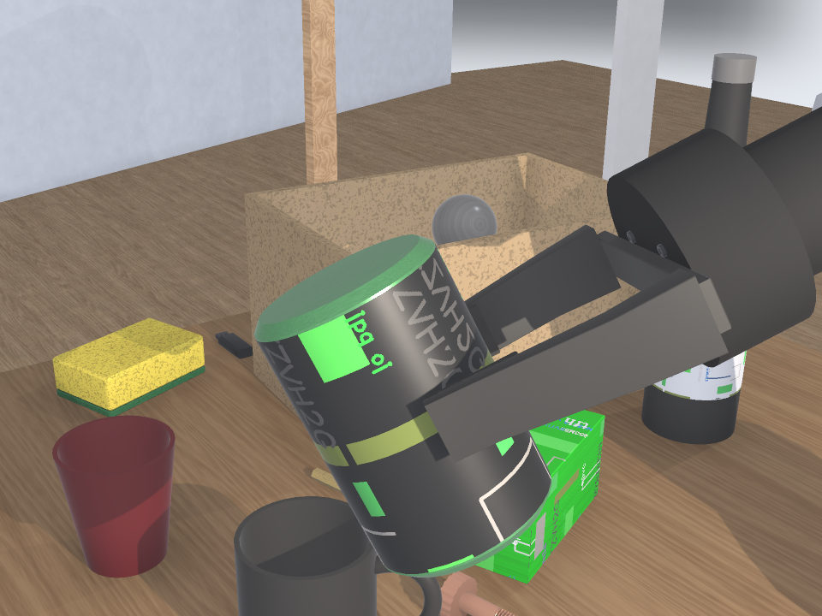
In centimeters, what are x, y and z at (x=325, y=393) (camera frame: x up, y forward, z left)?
(-2.9, 34.9, 2.9)

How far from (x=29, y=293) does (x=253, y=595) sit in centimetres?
258.3

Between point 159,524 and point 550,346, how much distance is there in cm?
40.3

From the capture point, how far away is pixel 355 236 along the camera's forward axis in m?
0.925

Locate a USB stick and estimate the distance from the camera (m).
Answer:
[235, 345], 0.960 m

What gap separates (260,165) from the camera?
13.952 ft

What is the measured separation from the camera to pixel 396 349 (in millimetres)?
342

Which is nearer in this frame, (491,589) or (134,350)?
(491,589)

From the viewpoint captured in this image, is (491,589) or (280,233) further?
(280,233)

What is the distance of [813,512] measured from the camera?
731 millimetres

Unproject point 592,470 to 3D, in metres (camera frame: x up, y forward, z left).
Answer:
(-0.116, 0.725, -0.129)

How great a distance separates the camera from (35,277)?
302.5 cm

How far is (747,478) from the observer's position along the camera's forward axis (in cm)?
77.3

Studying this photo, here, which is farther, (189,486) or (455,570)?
(189,486)

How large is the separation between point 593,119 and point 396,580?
15.588 ft

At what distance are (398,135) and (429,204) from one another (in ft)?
12.792

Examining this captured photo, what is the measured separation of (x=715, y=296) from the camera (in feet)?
1.083

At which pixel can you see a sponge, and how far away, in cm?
(128, 366), 85.5 cm

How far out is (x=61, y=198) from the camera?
12.383 ft
